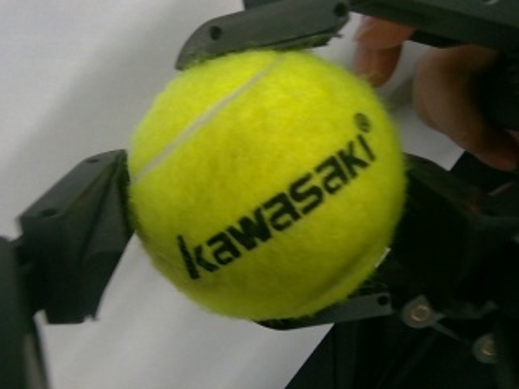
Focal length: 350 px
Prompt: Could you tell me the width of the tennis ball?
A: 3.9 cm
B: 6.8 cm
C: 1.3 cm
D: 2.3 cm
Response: B

